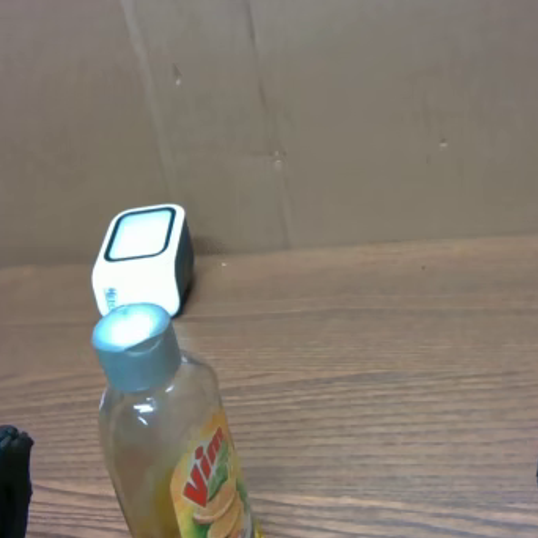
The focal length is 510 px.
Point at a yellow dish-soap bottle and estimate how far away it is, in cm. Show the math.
Location: (162, 419)
Opposite edges: (104, 455), (226, 419)
Size in pixels = sqrt((226 - 104)^2 + (455 - 419)^2) = 127 px
Actual size: about 5.4 cm
Distance = focal length * actual size / size in pixels = 510 * 5.4 / 127 = 21.7 cm
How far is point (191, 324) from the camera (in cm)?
52.4
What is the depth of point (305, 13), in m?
0.532
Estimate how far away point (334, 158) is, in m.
0.598
